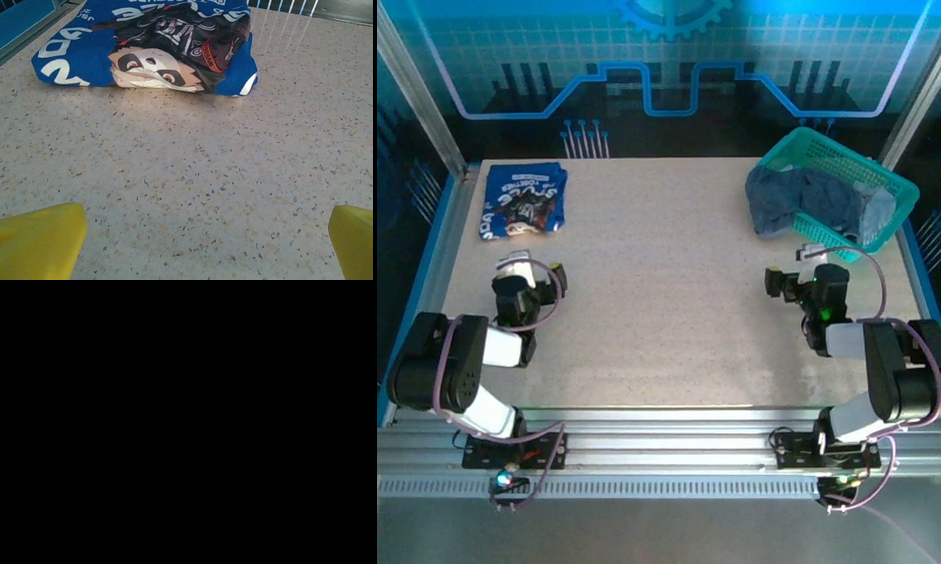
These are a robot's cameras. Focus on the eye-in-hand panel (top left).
How much farther forward along the gripper's axis is the royal blue t-shirt at (153, 38) than the fingertips?
A) 0.031 m
B) 0.165 m
C) 0.094 m
D) 0.054 m
B) 0.165 m
What left-right shift would put the TCP in line with the royal blue t-shirt at (153, 38)?
A) 0.049 m left
B) 0.049 m right
A) 0.049 m left
What is the up/down distance the TCP must travel in the tool frame to align with the royal blue t-shirt at (153, 38)?
A) 0.043 m up
B) 0.043 m down
A) 0.043 m up
